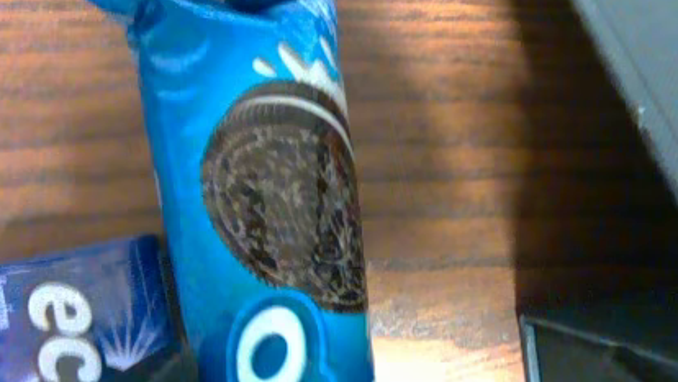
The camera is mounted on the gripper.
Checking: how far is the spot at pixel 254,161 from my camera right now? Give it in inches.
3.8 in.

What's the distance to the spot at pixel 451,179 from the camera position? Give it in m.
0.149 m.

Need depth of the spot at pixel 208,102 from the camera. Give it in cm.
9.8 cm.

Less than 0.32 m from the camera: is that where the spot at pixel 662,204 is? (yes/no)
Yes.

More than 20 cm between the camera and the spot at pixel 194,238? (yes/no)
No.

